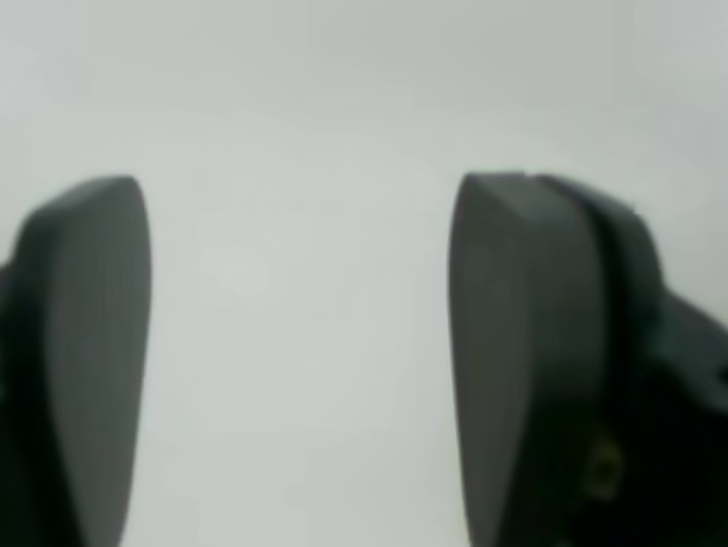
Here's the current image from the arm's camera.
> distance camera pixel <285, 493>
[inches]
Somewhere near 8.7 in.
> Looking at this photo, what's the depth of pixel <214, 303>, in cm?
The depth is 22.3 cm.
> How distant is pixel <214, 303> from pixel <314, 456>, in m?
Looks like 0.044 m.
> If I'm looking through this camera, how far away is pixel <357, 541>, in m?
Depth: 0.218 m.
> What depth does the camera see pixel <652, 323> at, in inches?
I'd say 3.4 in.
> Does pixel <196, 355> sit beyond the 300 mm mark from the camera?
No
